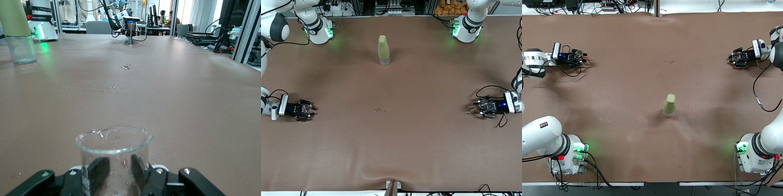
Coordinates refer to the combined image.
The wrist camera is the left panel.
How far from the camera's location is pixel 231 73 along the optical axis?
0.481m

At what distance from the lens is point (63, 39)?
3.728 feet

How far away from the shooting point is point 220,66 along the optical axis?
0.556 m

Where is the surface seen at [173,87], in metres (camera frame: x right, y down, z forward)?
(0.098, -0.025, 0.366)

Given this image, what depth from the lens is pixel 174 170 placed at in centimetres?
16.4

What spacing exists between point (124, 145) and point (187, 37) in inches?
57.99

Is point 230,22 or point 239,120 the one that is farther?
point 230,22

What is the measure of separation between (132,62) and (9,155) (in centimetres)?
47.5

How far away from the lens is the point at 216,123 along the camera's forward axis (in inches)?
9.53

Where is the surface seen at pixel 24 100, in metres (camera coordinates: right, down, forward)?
(-0.200, 0.003, 0.294)

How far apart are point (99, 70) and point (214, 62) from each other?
17.41 inches

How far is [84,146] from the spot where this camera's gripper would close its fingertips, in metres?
0.044

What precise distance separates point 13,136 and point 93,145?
133 mm

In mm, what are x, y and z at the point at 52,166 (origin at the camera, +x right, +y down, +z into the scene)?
(-82, 71, 164)

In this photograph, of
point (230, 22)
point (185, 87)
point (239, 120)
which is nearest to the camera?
point (239, 120)

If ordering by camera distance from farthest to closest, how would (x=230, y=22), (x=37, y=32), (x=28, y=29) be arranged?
(x=230, y=22) > (x=37, y=32) > (x=28, y=29)

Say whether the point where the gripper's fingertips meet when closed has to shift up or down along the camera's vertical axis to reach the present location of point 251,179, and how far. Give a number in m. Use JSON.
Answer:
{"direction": "down", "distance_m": 0.021}

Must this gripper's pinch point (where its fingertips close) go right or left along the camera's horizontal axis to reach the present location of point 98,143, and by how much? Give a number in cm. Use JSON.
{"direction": "left", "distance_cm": 2.0}

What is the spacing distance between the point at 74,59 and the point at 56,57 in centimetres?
8.3

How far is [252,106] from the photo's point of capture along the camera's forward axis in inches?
11.52

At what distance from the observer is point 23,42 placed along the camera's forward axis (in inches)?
19.49

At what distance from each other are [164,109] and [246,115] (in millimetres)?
136

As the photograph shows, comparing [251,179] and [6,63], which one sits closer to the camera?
[251,179]

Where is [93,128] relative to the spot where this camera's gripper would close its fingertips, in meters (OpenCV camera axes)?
(-0.044, -0.017, 0.060)

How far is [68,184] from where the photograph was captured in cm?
10.1

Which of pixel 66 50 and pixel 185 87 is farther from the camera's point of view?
pixel 66 50

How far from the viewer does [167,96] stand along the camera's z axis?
32.4 cm
